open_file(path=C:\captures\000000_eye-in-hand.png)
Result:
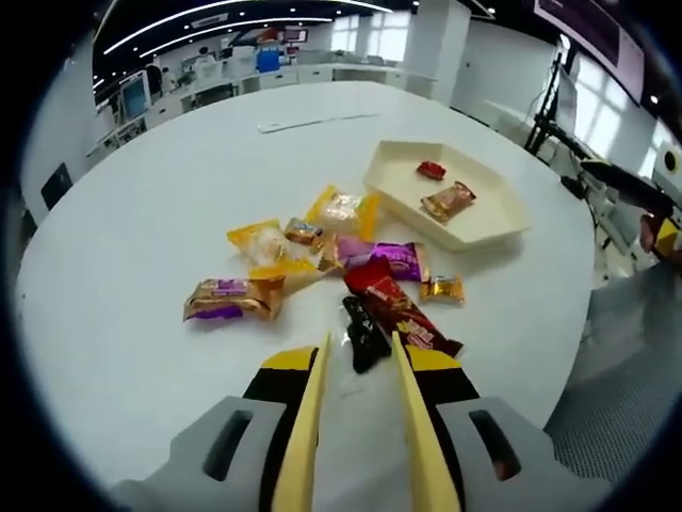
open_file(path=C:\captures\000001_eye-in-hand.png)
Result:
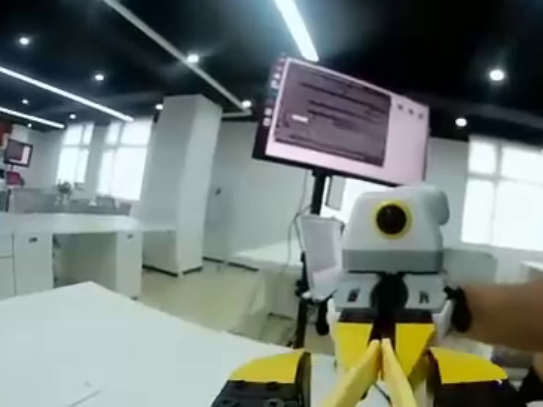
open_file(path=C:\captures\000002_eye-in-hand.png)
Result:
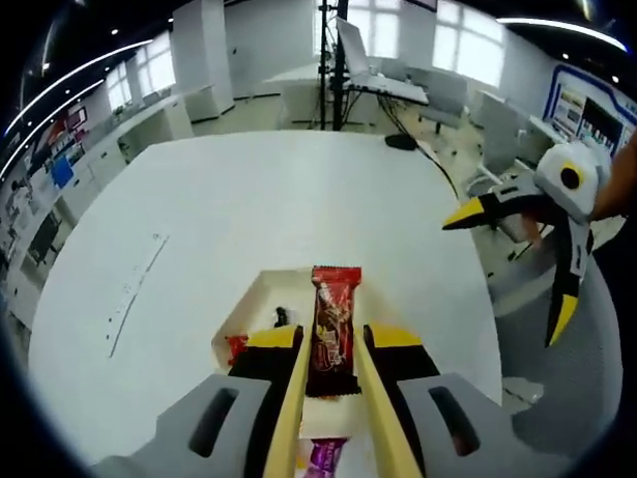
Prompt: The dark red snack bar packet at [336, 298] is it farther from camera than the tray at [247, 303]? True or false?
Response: false

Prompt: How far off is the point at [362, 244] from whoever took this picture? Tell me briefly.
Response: Maybe 0.331 m.

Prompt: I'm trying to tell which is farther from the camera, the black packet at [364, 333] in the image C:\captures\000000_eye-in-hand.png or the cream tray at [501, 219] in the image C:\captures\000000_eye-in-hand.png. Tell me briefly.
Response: That would be the cream tray.

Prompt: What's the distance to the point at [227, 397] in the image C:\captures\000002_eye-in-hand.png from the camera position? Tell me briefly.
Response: 0.054 m or so.

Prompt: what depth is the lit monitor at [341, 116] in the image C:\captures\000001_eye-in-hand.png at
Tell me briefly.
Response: It's about 0.952 m away.

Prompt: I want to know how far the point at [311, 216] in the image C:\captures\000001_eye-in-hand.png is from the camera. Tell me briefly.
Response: Close to 1.013 m.

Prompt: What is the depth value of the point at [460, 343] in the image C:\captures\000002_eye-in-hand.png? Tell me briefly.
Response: It's about 0.215 m away.

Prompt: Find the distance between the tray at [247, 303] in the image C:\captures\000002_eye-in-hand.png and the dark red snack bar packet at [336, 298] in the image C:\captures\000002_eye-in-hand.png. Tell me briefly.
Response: About 0.159 m apart.

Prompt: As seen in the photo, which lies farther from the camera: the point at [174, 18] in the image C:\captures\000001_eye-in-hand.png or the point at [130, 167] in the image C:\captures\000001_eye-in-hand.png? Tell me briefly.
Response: The point at [130, 167] in the image C:\captures\000001_eye-in-hand.png is further away.

